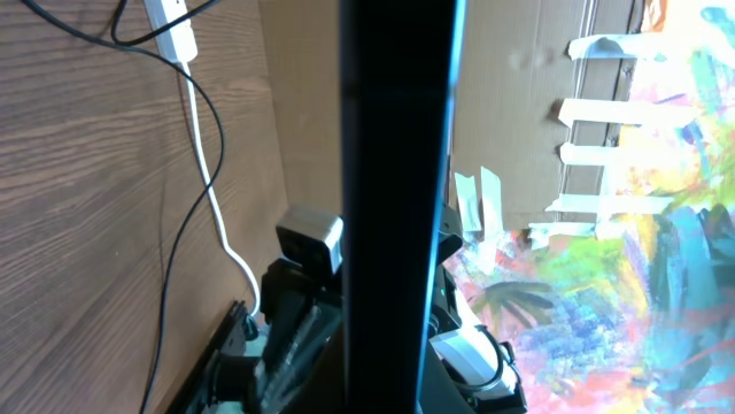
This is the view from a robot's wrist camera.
What's the depth of the spot at column 239, row 148 in this frame?
28.6 inches

What's the depth of the spot at column 168, row 385 in this frame?
18.9 inches

What's the depth of the spot at column 675, row 31 in this frame?
33.4 inches

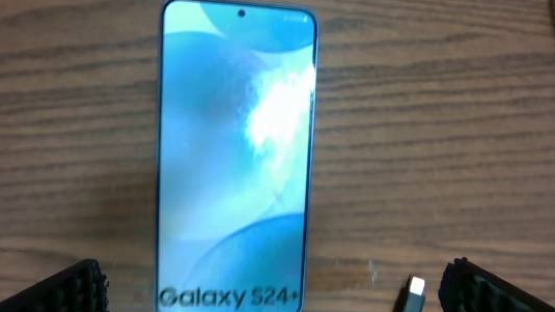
What's the depth of the spot at column 36, row 305 in this frame?
2.7 inches

What's the depth of the spot at column 404, row 192 in this frame?
7.4 inches

What's the depth of the spot at column 192, row 50 in this frame?
6.1 inches

